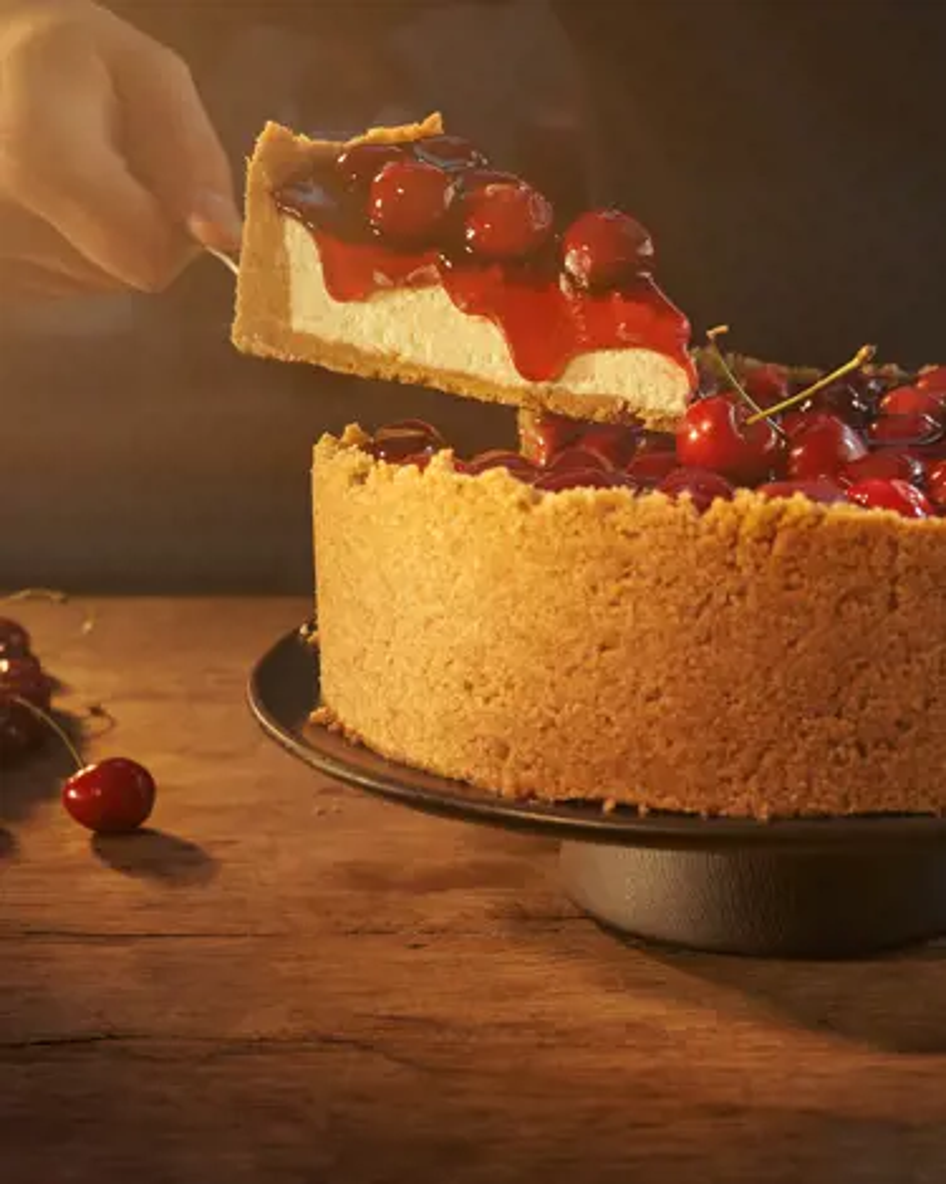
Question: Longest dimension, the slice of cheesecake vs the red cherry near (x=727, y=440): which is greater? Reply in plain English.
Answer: The slice of cheesecake comes out bigger.

